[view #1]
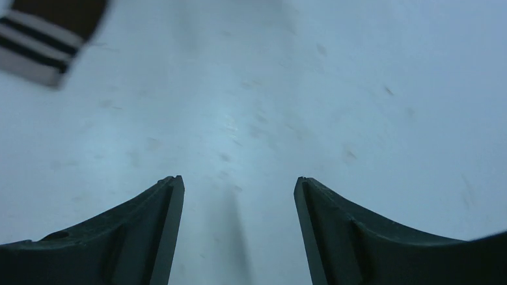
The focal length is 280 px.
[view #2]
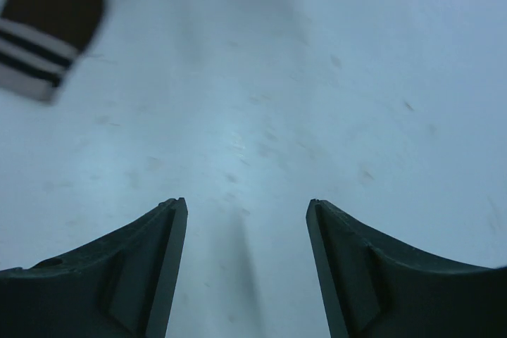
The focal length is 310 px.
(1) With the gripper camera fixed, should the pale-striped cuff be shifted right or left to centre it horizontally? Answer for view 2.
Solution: Right
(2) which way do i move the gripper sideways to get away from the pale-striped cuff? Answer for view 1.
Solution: Right
